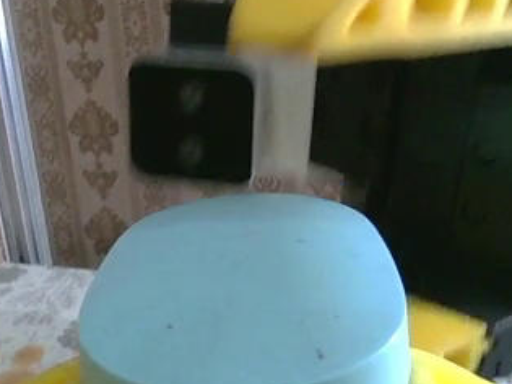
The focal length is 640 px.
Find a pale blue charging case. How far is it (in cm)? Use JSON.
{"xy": [244, 326], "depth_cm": 6.7}
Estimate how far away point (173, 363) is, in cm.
6.3
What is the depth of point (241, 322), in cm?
6.8
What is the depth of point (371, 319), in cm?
6.8
